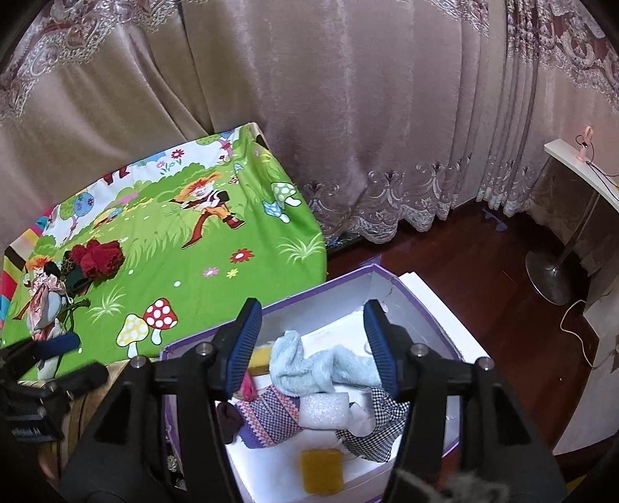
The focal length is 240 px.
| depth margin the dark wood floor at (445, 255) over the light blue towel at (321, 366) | 0.85m |
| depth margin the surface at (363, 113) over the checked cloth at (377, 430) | 0.46m |
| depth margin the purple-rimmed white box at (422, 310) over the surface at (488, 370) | 0.19m |
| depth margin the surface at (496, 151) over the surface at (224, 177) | 0.49m |
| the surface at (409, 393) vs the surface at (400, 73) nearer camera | The surface at (409, 393) |
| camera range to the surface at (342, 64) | 0.52m |
